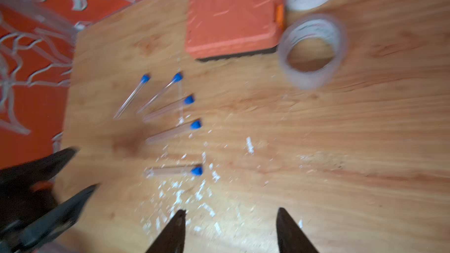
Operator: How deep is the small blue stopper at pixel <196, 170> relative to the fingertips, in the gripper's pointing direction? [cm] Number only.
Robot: 20.1
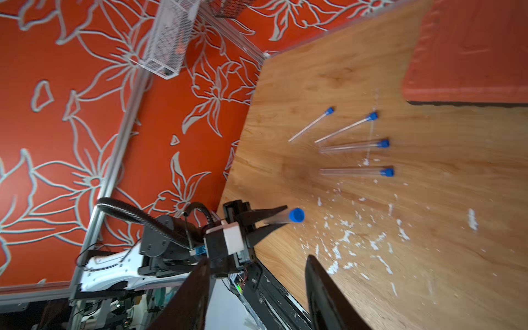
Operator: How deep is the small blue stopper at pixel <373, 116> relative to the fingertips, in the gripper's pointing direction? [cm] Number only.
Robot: 35.2
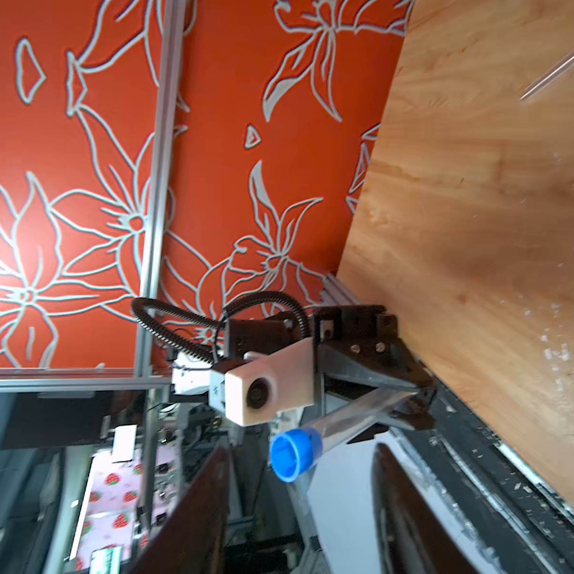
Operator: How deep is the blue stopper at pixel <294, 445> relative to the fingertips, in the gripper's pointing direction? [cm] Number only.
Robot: 2.7
